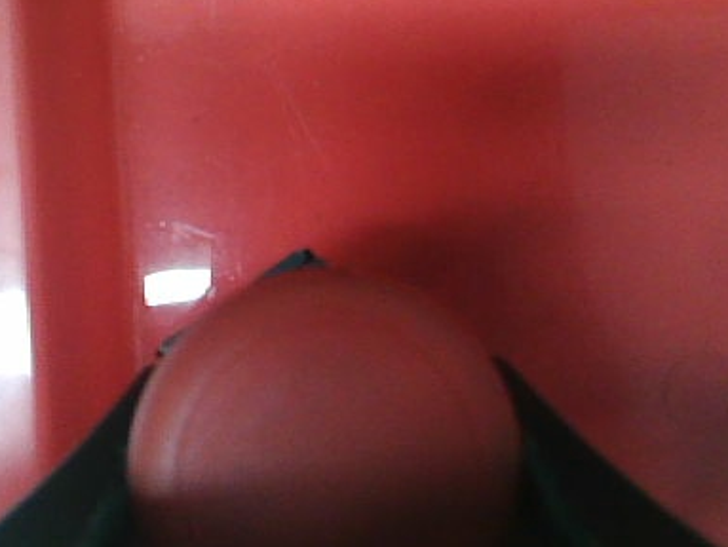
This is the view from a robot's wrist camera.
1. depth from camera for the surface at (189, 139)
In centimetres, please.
approx. 17.8 cm
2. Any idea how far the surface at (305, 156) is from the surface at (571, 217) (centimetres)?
approx. 5.5 cm
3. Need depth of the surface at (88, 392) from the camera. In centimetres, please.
approx. 16.2 cm
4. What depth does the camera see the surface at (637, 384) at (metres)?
approx. 0.194 m
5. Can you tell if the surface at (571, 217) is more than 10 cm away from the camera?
yep
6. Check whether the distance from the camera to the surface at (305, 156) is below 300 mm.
yep
